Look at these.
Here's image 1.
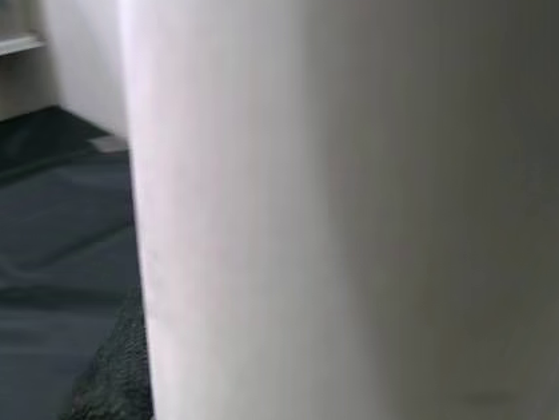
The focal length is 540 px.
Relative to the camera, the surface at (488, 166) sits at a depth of 4.7 cm.
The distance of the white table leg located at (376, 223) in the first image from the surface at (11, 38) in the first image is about 95.7 cm.
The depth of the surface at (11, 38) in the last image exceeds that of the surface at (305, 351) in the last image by 79.5 cm.
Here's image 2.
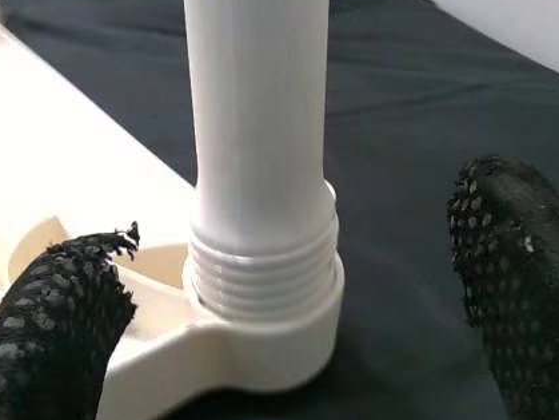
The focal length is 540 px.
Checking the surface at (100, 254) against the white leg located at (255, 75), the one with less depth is the surface at (100, 254).
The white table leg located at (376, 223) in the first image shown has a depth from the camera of 4.8 cm.
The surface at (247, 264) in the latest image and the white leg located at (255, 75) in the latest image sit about 5.0 cm from each other.
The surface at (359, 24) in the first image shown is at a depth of 4.4 cm.
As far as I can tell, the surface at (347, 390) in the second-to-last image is 5.5 cm from the camera.
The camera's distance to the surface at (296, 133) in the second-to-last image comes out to 4.7 cm.
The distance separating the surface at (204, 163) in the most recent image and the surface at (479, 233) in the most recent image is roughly 7.3 cm.
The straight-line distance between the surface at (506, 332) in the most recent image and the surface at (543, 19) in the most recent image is 46.7 cm.
